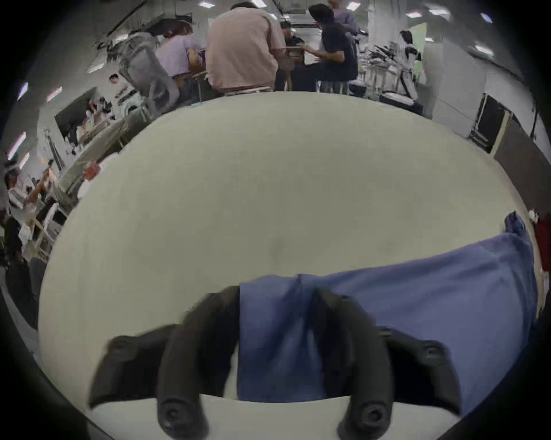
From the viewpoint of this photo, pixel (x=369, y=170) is 0.178 m away.
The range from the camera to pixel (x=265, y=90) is 0.821 m.
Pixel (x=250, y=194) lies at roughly 0.163 m from the camera.
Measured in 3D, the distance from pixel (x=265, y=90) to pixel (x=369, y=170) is 1.017 m.
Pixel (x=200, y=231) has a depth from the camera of 0.141 m.
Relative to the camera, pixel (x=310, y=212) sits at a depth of 0.145 m.
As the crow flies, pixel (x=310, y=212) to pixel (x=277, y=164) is 0.081 m.
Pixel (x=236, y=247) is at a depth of 0.129 m.
